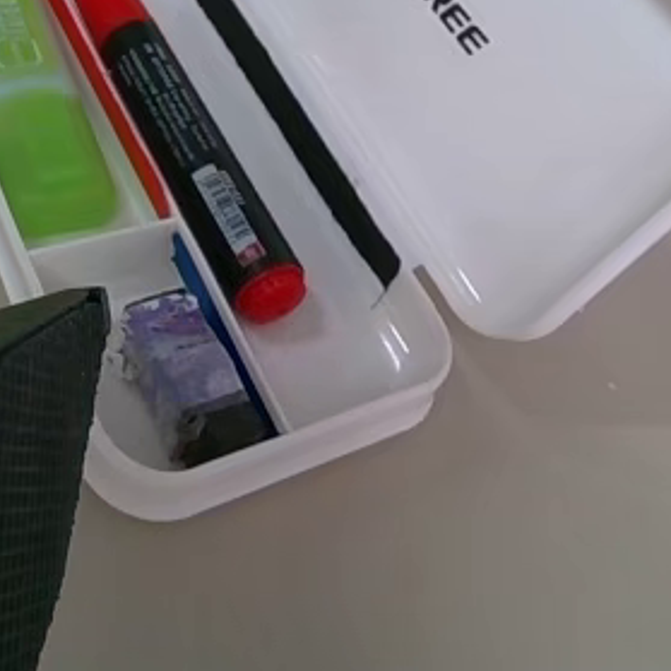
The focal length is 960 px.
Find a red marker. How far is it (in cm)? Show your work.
Location: (239, 236)
Edges: (155, 156), (214, 123)
Span in pixels = sqrt((214 - 155)**2 + (156 - 123)**2) = 68 px
True span ~ 1.8 cm
Depth = focal length * true span / span in pixels = 960 * 1.8 / 68 = 25.4 cm
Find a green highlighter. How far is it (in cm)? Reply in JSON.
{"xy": [25, 104], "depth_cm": 24.9}
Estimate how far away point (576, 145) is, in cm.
23.9
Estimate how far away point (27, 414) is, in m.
0.078
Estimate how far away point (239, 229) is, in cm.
24.2
